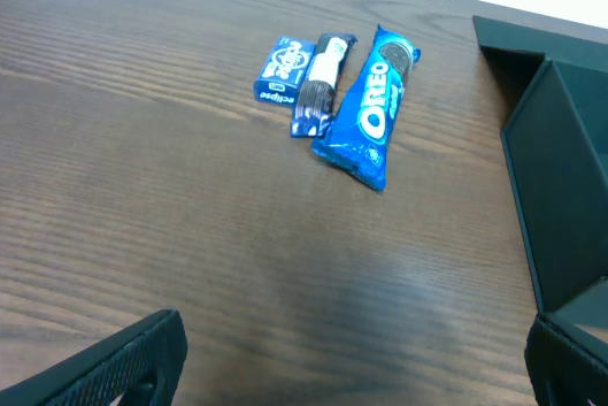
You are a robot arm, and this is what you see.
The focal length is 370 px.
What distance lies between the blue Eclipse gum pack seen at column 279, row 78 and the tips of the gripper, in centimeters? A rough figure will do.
roughly 26 centimeters
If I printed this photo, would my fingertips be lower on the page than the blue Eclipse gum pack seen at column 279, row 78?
yes
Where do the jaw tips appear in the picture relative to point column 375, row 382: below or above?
above
